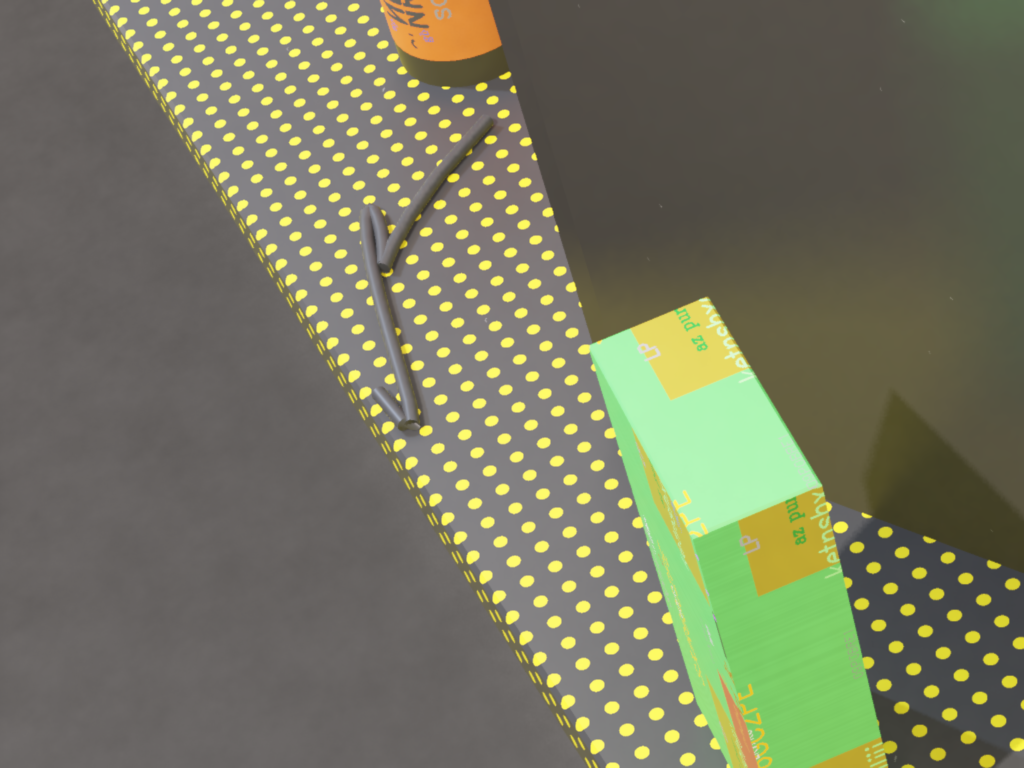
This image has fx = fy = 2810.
- How far are the box seen at (739,547) and pixel (123,394) from each other?
- 1.65m
- In three-dimensional space, how far apart are pixel (419,626) and pixel (318,368)?
- 0.31m
- Compute the depth of pixel (615,6) in camera coordinates.
- 0.88m
- Say whether the box seen at (739,547) sits closer to the lens than pixel (318,368) does. (yes/no)
- yes
- pixel (1014,587) or pixel (123,394) nearer to camera
- pixel (1014,587)
